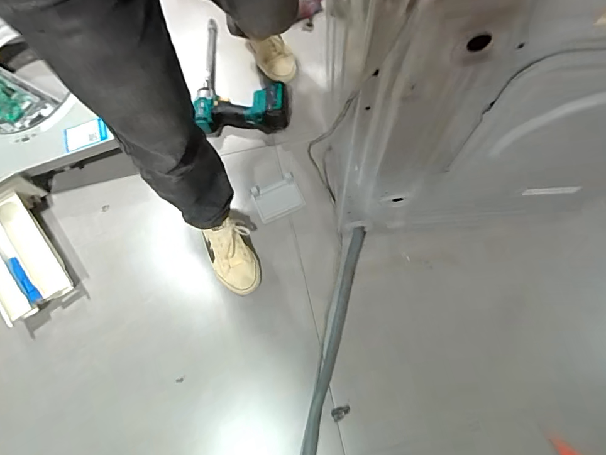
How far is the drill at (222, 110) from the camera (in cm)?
107.4
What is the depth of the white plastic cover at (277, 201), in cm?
99.6
